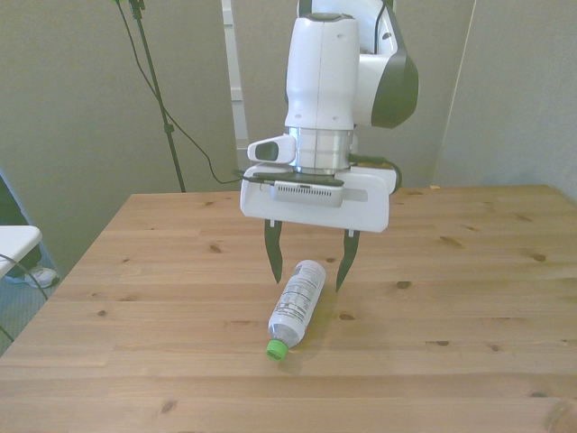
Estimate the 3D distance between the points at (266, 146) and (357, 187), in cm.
12.6
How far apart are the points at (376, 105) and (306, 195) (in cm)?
15.4
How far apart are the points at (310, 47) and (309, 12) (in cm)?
44.1
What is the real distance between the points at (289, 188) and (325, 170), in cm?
5.6
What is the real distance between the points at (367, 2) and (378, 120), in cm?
22.8
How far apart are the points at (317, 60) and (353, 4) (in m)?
0.266
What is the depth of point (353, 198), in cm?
44.6
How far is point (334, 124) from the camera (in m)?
0.410
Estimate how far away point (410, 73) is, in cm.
45.9
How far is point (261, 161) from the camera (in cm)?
44.9
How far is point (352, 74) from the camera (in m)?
0.403
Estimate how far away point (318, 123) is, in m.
0.407
